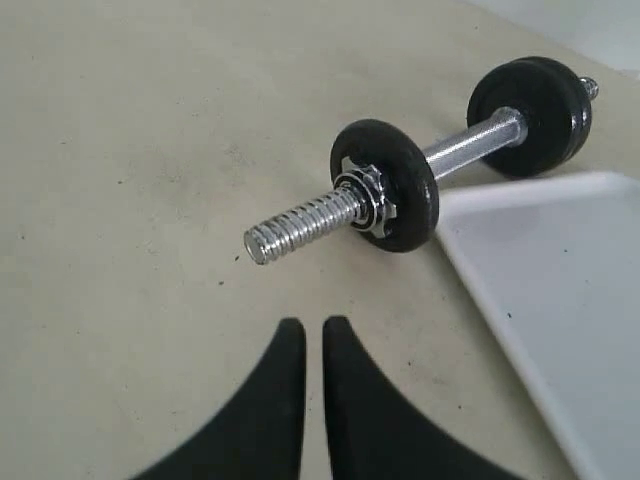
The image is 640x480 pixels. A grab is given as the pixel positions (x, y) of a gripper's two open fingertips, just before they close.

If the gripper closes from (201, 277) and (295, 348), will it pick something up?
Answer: No

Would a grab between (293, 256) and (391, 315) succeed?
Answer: No

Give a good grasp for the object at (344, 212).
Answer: [[295, 201], [381, 254]]

